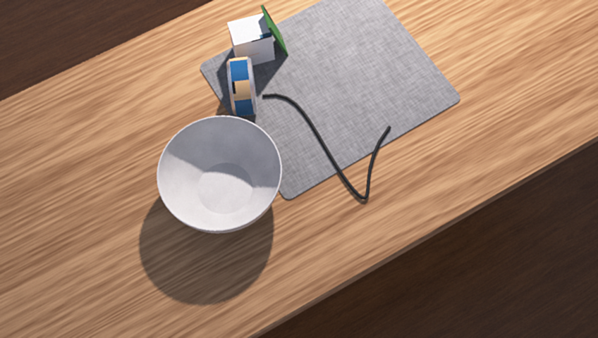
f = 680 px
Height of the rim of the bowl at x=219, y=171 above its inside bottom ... 6 cm
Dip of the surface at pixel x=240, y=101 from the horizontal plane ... 60 deg
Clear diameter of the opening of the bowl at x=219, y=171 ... 17 cm
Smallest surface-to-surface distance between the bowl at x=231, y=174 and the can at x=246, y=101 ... 2 cm
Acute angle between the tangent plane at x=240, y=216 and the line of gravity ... 53 deg
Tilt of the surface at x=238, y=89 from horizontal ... 34 deg
